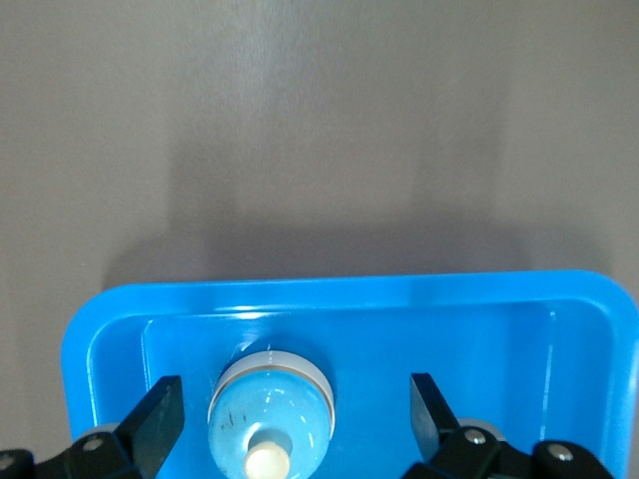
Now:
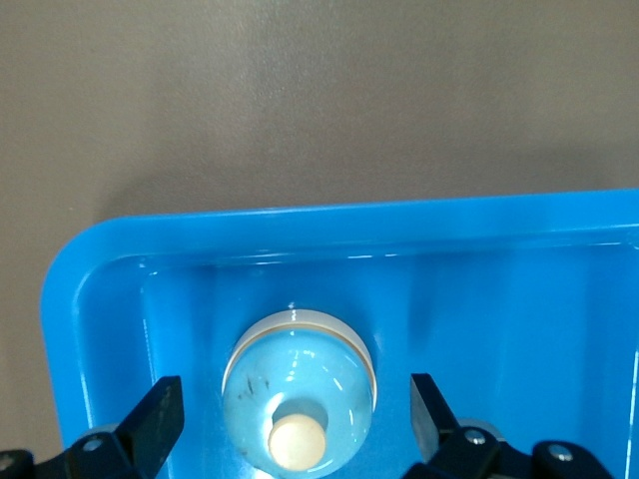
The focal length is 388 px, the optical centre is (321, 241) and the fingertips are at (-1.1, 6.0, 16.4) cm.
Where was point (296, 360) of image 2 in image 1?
[269, 397]
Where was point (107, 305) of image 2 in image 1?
[114, 350]
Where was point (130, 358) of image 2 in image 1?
[131, 390]
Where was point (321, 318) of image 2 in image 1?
[292, 360]
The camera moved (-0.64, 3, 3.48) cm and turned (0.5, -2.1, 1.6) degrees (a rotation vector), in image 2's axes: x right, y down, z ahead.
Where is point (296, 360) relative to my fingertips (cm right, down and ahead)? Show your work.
Same point in image 1: (269, 397)
Lens distortion: small
Without the rotation = (269, 397) rotated by (-0.5, 2.1, -1.6) degrees = (288, 402)
Disparity in y = 402 − 360 = 42 px
Pixels from centre = 402 − 241 = 161 px
Depth = (focal length × move down − pixels from centre × move ahead) ÷ disparity = (388 × 3 − 161 × 3.48) ÷ 42 = (1164 − 560.28) ÷ 42 = 603.72 ÷ 42 = 14.4 cm
Right of the camera = (x − centre x) × depth ÷ focal length = (296 − 321) × 14.4 ÷ 388 = -0.9 cm
Down from the camera = (y − centre y) × depth ÷ focal length = (360 − 241) × 14.4 ÷ 388 = 4.4 cm
From the fingertips = (right, down, depth) − fingertips = (-0.9, 4.4, 14.4) − (-1.1, 6.0, 16.4) = (0.2, -1.6, -2.0) cm
Would the fingertips close on that exact spot? maybe
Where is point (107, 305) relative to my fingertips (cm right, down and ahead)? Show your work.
Same point in image 1: (114, 350)
Lens distortion: small
Without the rotation = (114, 350) rotated by (-0.5, 2.1, -1.6) degrees = (135, 357)
Disparity in y = 357 − 305 = 52 px
Pixels from centre = 357 − 241 = 116 px
Depth = (focal length × move down − pixels from centre × move ahead) ÷ disparity = (388 × 3 − 116 × 3.48) ÷ 52 = (1164 − 403.68) ÷ 52 = 760.32 ÷ 52 = 14.6 cm
Right of the camera ≈ -8.2 cm
Down from the camera ≈ 2.5 cm
From the fingertips = (right, down, depth) − fingertips = (-8.2, 2.5, 14.6) − (-1.1, 6.0, 16.4) = (-7.1, -3.5, -1.8) cm
Would the fingertips close on that exact spot? no
